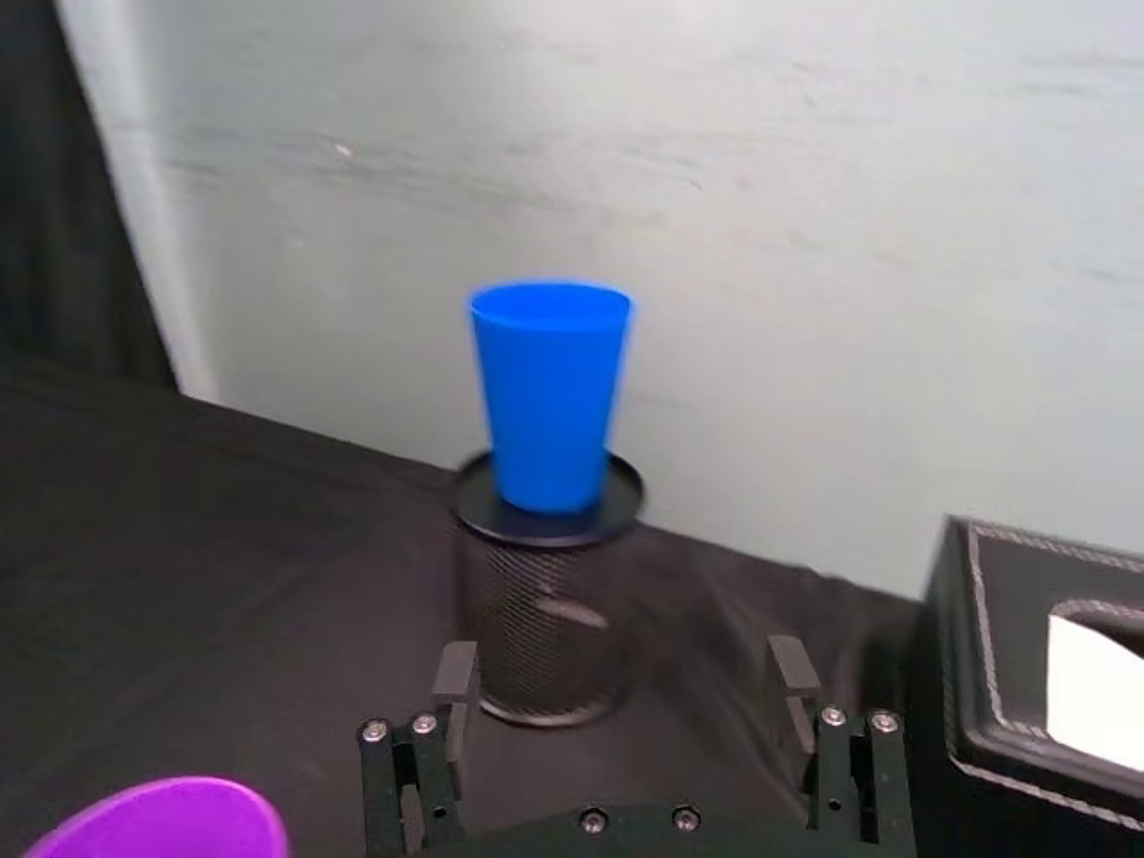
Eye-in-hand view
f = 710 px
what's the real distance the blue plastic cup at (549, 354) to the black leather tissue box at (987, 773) 17.8 centimeters.
